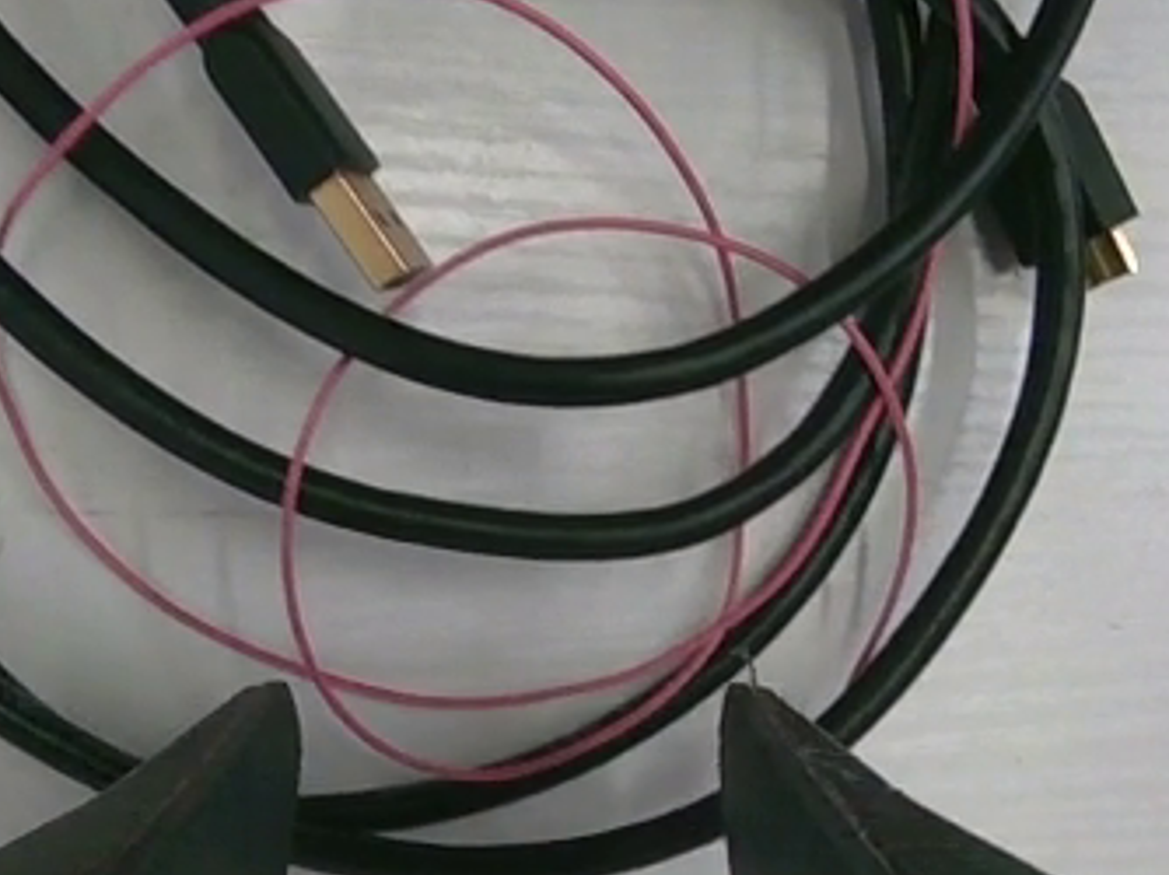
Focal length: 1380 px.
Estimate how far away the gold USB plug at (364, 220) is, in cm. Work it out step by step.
True span: about 1.3 cm
Endpoints: (332, 175), (405, 277)
Span in pixels = sqrt((405 - 332)^2 + (277 - 175)^2) = 125 px
Distance = focal length * true span / span in pixels = 1380 * 1.3 / 125 = 14.4 cm
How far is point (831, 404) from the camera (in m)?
0.160
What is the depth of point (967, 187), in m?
0.149
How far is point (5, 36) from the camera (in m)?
0.151
